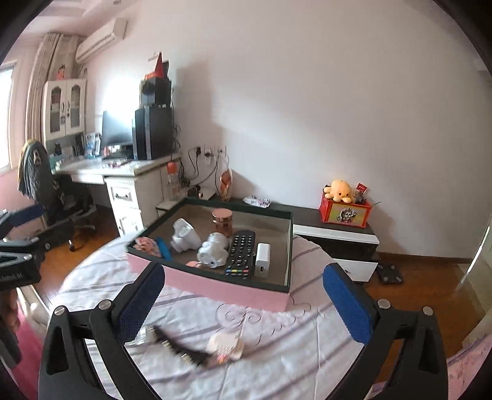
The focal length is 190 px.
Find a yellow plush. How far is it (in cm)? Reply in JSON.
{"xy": [340, 192], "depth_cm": 105.3}
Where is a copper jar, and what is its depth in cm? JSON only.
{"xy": [221, 215], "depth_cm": 40.4}
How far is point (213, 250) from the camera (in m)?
0.308
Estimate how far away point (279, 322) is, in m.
0.235
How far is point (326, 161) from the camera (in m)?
1.188
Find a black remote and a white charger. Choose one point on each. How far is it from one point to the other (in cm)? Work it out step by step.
Black remote: pixel (240, 260), depth ≈ 31.1 cm
White charger: pixel (262, 264), depth ≈ 30.3 cm
Gap in the image plane ≈ 3.7 cm
Depth gap = 31.1 − 30.3 = 0.8 cm
Total distance = √(gap in the image plane² + depth gap²) = √(3.7² + 0.8²) = 3.8 cm
